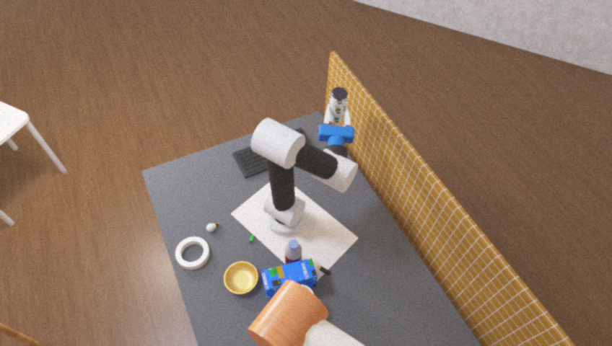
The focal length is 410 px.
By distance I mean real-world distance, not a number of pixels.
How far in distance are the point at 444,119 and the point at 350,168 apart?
176.7 cm

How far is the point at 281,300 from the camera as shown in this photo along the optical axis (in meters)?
0.718

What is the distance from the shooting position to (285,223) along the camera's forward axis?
134.0 cm

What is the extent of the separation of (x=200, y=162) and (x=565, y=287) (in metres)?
1.887

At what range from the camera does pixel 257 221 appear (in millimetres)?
1441

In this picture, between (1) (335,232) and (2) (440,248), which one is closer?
(2) (440,248)

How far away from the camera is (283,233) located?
1.393 metres

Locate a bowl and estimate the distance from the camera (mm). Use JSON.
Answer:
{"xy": [240, 277], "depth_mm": 1317}

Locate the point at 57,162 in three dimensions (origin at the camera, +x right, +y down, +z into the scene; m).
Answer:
(-1.391, -0.059, 2.309)

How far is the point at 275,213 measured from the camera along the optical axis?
4.389ft

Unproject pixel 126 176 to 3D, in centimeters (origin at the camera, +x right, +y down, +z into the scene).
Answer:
(-103.8, 2.3, 239.0)

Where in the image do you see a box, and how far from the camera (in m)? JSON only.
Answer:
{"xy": [289, 272], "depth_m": 1.241}

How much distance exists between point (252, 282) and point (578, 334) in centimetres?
164.2

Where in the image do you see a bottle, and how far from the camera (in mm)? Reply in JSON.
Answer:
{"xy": [293, 251], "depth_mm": 1249}

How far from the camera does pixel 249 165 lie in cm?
156.1

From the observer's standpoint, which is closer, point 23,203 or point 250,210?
point 250,210

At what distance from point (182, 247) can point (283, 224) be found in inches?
13.40

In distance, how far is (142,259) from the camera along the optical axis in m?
2.098

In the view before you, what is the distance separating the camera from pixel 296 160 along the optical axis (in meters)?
1.092

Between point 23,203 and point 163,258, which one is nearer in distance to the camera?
point 163,258
